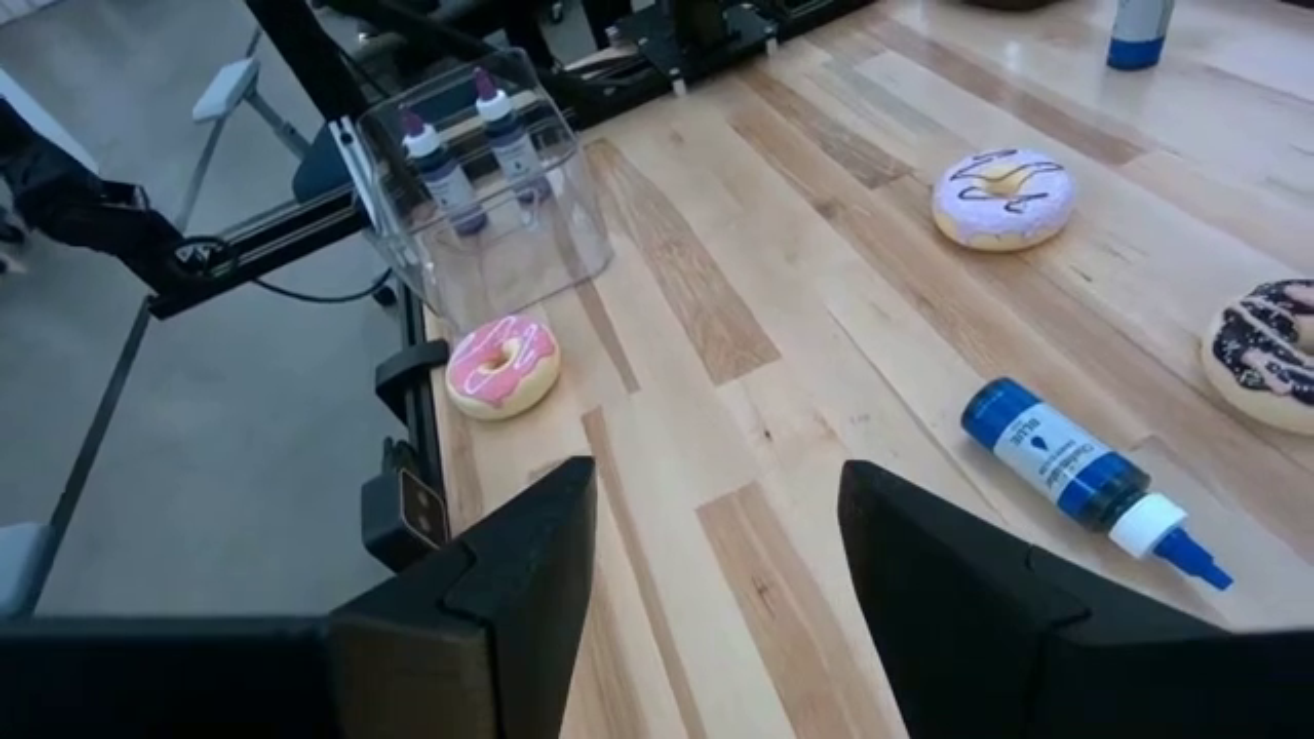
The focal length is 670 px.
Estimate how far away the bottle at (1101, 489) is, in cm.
28.5
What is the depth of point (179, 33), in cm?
427.8
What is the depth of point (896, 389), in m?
0.384
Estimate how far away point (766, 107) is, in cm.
63.2
